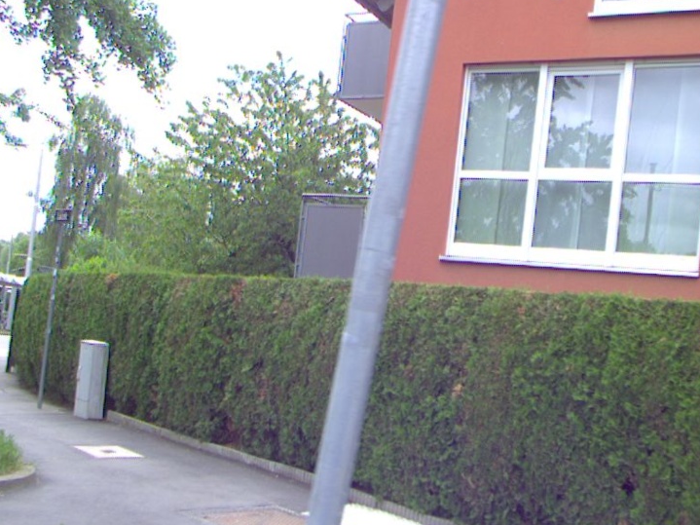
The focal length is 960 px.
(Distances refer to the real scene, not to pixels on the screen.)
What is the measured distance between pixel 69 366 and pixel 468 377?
8.19 m

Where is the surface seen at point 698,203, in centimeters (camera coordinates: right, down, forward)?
(378, -61, 1040)

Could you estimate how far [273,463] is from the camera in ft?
30.2

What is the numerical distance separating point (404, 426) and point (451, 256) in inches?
163

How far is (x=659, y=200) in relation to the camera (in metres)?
10.6

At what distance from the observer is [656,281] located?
1015 cm

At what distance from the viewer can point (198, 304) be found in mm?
10609

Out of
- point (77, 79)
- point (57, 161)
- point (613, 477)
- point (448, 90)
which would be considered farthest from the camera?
point (57, 161)

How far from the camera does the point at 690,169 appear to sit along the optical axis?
34.4 ft

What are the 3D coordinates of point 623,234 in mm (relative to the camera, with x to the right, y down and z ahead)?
(3072, -293, 10744)

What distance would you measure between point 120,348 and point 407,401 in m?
5.73

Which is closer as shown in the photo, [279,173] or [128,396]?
[128,396]

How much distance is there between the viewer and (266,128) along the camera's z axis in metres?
25.1

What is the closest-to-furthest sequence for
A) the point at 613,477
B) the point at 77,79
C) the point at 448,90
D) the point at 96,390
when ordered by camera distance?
the point at 448,90
the point at 613,477
the point at 77,79
the point at 96,390

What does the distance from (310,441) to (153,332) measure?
371 cm

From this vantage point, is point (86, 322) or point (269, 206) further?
point (269, 206)

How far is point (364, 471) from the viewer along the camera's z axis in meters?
8.07

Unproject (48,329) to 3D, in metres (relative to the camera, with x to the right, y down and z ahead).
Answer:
(-4.65, 1.01, 14.94)

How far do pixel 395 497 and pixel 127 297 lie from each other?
5.80 meters

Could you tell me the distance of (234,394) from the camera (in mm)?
9827

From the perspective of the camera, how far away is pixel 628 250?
35.2 feet

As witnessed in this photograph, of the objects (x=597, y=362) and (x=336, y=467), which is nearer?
(x=597, y=362)

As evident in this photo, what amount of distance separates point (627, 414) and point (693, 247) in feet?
15.4
